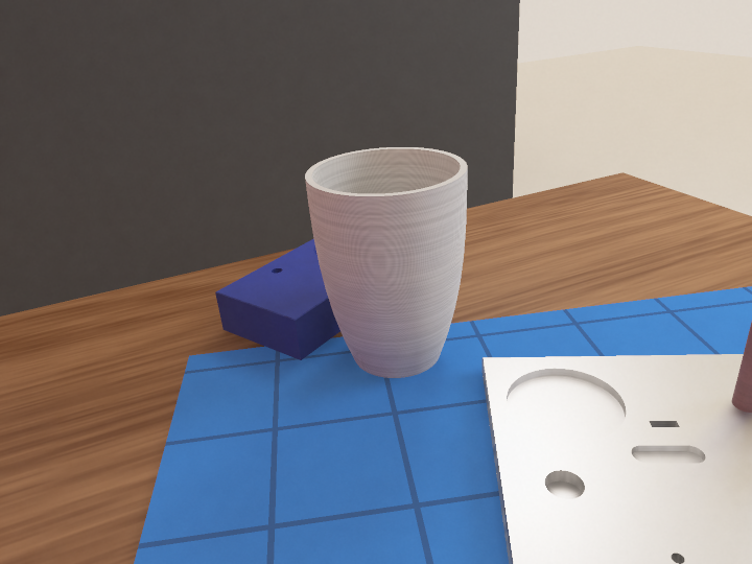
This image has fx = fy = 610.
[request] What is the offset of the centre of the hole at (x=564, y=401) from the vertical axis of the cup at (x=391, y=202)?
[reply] 9.9 centimeters.
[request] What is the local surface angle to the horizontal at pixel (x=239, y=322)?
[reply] 90 deg.
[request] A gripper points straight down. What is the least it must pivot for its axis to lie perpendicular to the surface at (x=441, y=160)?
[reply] 89 deg.
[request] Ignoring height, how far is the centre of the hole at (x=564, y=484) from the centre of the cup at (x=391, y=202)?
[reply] 12.8 centimeters.
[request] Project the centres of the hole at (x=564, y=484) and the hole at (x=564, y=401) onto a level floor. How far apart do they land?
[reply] 5.2 centimeters.
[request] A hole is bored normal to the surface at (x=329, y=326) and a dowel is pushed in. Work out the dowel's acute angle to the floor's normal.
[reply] 90 deg.
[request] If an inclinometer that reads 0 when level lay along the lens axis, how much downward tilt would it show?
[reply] 27 deg.
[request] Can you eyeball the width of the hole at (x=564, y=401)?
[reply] 5.3 centimeters.
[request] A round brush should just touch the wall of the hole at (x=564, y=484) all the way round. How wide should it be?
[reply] 1.5 centimeters.
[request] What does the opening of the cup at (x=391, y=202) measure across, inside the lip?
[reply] 7.2 centimeters.
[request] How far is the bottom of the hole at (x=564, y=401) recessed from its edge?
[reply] 0.4 centimeters.
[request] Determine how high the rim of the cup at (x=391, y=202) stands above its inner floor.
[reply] 10.4 centimeters.
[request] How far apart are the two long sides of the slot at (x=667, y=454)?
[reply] 1.0 centimeters.
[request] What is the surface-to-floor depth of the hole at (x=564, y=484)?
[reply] 0.6 centimeters.
